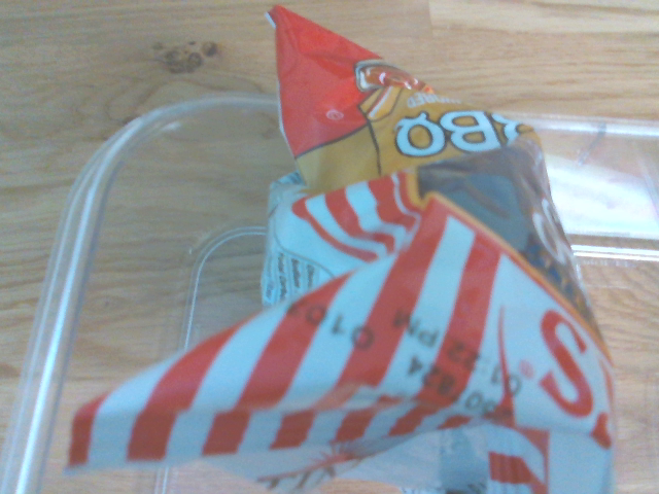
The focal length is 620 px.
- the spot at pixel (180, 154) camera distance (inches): 10.6
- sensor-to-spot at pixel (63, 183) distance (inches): 9.8
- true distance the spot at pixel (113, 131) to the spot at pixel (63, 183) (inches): 1.1
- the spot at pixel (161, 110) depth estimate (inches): 10.3
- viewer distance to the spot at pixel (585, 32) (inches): 11.2
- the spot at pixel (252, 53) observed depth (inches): 10.7
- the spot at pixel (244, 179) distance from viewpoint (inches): 10.6
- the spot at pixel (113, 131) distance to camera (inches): 10.1
